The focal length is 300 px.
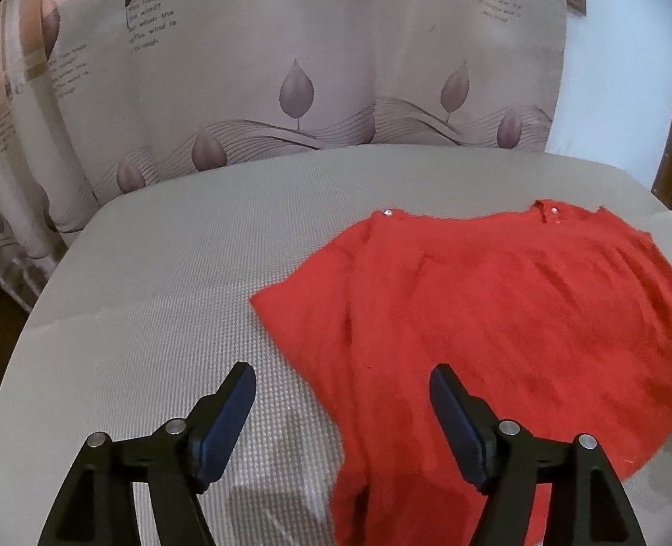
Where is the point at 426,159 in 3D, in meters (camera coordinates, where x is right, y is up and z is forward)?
(0.131, 0.165, 0.398)

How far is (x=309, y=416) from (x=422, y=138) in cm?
43.1

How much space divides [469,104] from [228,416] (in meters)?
0.499

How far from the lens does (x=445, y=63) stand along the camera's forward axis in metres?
0.319

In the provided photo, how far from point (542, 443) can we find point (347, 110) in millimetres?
453

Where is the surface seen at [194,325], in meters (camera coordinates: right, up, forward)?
(-0.110, -0.040, 0.212)

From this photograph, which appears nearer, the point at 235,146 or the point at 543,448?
the point at 543,448

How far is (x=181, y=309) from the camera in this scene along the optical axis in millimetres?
224

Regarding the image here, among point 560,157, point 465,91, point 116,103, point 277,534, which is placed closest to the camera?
point 277,534

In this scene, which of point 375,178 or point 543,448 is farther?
point 375,178

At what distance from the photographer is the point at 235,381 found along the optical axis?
0.095m

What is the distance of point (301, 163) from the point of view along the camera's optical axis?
394 mm

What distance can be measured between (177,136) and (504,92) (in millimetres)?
521

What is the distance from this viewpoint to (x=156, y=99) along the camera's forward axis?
1.026 feet

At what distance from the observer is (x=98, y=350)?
0.653 ft

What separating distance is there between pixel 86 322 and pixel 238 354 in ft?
0.633

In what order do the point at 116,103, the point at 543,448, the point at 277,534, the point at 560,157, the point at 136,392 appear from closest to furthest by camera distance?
the point at 543,448 → the point at 277,534 → the point at 136,392 → the point at 116,103 → the point at 560,157

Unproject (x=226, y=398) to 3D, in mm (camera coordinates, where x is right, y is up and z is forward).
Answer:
(-35, -40, 85)

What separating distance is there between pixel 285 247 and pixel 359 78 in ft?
0.917

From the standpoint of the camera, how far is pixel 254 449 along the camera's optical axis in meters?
0.147

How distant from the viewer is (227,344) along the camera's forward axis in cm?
19.8

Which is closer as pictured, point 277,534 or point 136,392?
point 277,534

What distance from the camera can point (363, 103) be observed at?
38.8 cm
